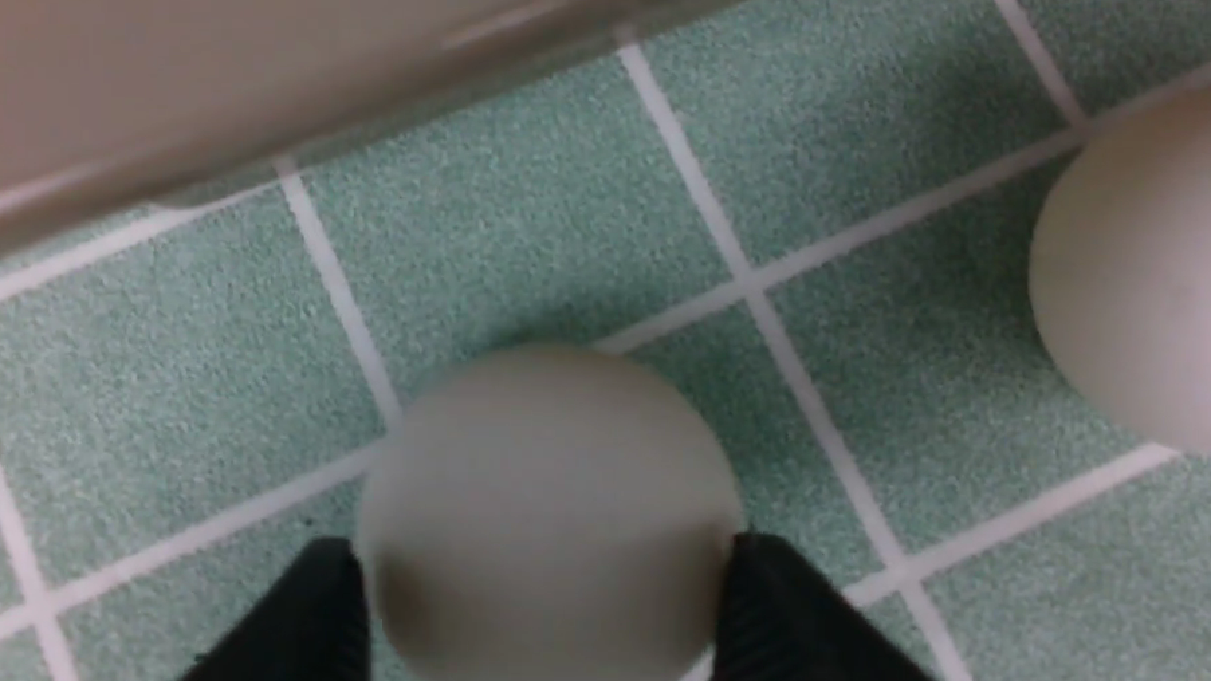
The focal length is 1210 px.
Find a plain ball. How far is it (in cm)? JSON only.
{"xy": [549, 520], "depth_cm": 10.9}
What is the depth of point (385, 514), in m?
0.117
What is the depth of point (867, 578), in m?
0.143
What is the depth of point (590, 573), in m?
0.108
